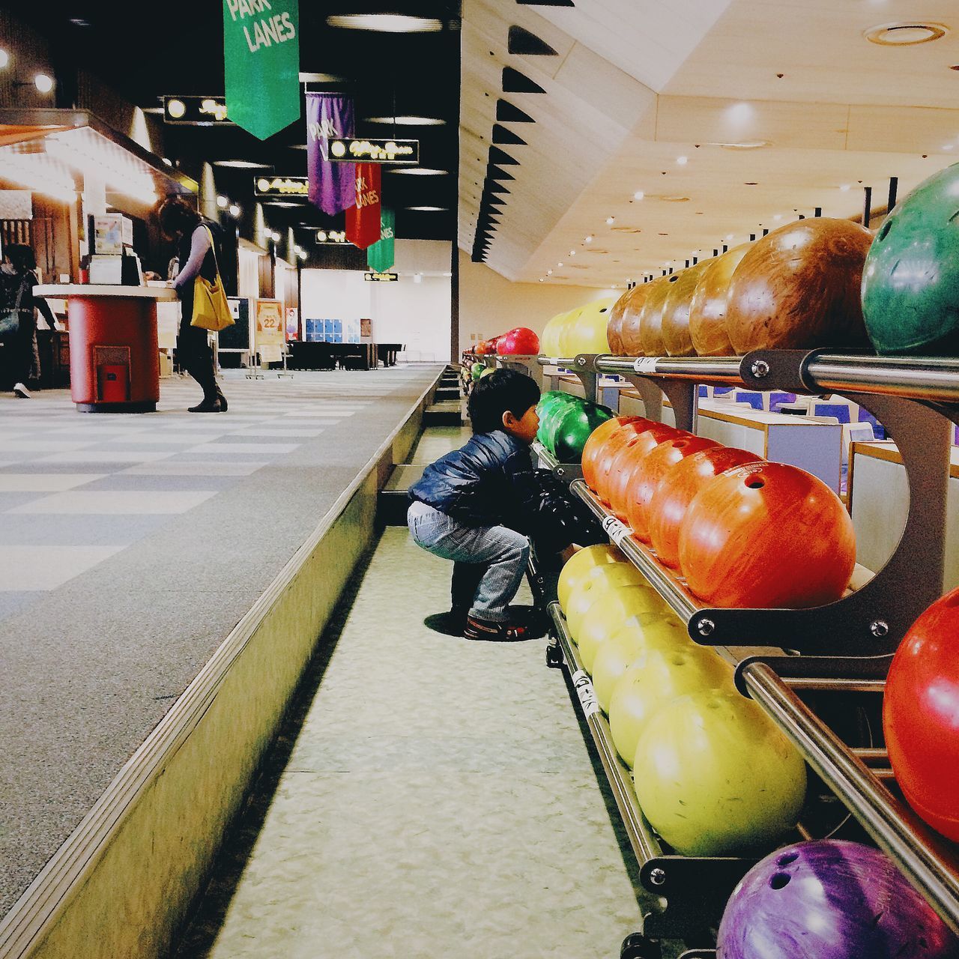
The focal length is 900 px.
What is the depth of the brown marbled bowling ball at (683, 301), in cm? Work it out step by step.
Edges: (694, 265), (678, 357)
True size ≈ 24.0 cm
Size in pixels = √((694 - 678)² + (357 - 265)²) = 93 px
Distance from the camera = focal length × true size / size in pixels = 900 × 24.0 / 93 = 232.3 cm
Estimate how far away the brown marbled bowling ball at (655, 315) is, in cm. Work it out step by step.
Edges: (660, 277), (651, 356)
True size ≈ 22.7 cm
Size in pixels = √((660 - 651)² + (356 - 277)²) = 80 px
Distance from the camera = focal length × true size / size in pixels = 900 × 22.7 / 80 = 255.4 cm
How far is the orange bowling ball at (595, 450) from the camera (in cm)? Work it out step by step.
Edges: (635, 416), (587, 485)
True size ≈ 27.9 cm
Size in pixels = √((635 - 587)² + (485 - 416)²) = 84 px
Distance from the camera = focal length × true size / size in pixels = 900 × 27.9 / 84 = 298.9 cm
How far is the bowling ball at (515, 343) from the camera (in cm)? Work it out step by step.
Edges: (495, 343), (539, 342)
True size ≈ 27.7 cm
Size in pixels = √((539 - 495)² + (343 - 342)²) = 44 px
Distance from the camera = focal length × true size / size in pixels = 900 × 27.7 / 44 = 566.6 cm
